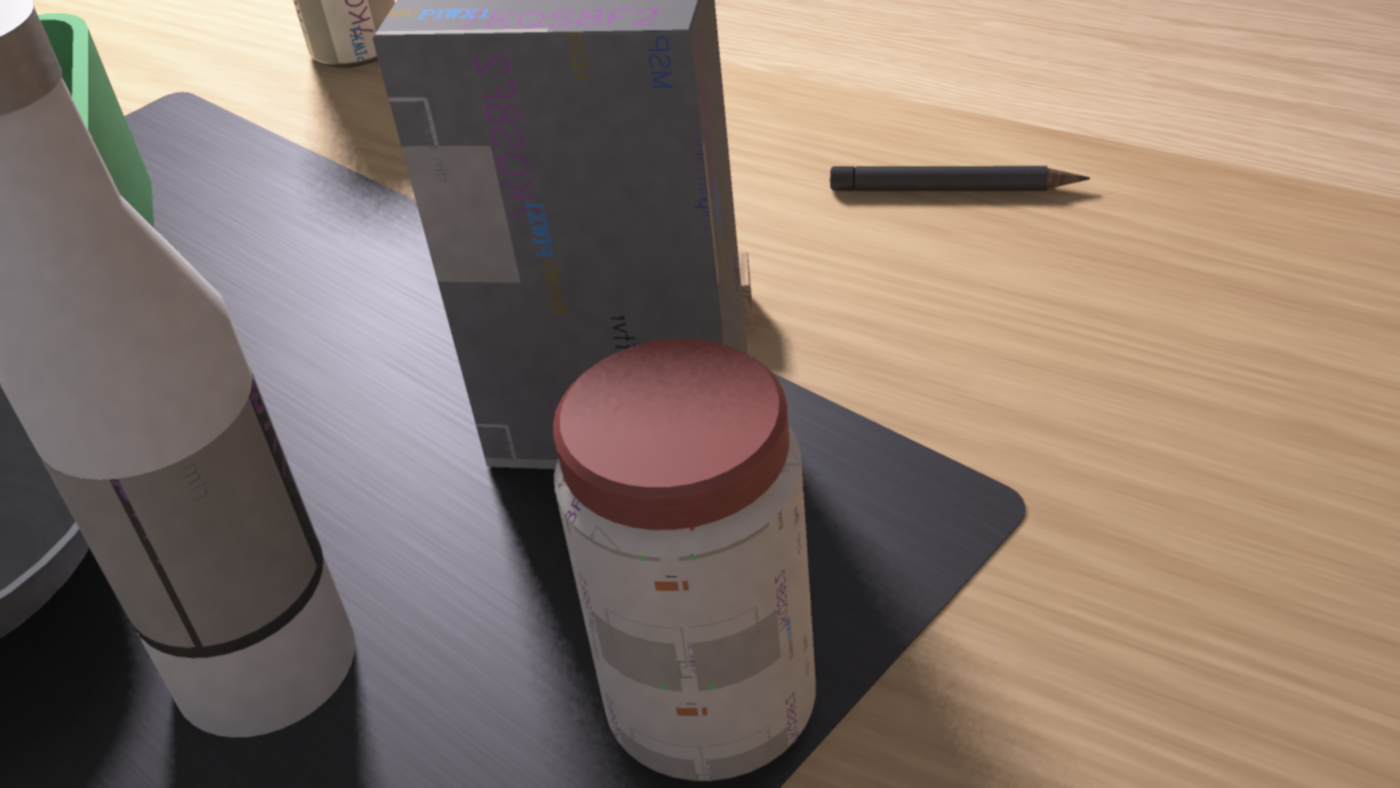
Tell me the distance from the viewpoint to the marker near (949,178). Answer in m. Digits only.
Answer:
0.636
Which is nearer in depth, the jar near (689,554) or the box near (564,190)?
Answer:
jar
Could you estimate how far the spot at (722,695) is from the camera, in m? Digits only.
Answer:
0.392
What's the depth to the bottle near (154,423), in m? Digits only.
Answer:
0.369
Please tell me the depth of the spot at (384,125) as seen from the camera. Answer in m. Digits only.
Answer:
0.735
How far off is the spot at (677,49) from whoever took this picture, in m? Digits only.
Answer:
0.407
